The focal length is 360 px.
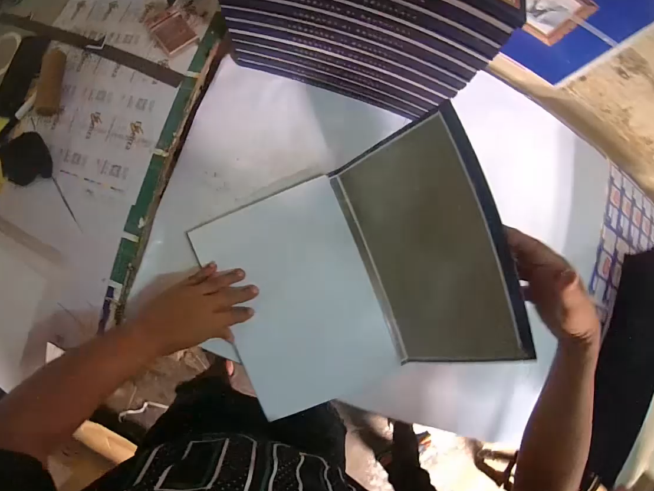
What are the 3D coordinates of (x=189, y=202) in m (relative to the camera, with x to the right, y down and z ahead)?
(-0.190, -0.062, 0.481)

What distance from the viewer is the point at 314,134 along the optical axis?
508mm

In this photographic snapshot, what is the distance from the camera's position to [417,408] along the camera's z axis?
1.691 feet

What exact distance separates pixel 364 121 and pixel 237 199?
220mm

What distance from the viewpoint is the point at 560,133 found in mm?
558

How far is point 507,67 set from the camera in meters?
0.578

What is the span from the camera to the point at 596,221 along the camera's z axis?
61.3 centimetres

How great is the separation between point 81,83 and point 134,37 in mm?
110

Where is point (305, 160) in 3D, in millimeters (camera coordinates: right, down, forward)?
(-28, -119, 504)

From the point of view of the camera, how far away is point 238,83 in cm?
50.1

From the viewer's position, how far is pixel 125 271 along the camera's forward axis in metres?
0.442

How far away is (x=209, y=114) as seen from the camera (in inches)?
19.46

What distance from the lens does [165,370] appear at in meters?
1.174

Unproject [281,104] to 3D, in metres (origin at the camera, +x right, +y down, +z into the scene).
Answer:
(-0.061, -0.210, 0.509)
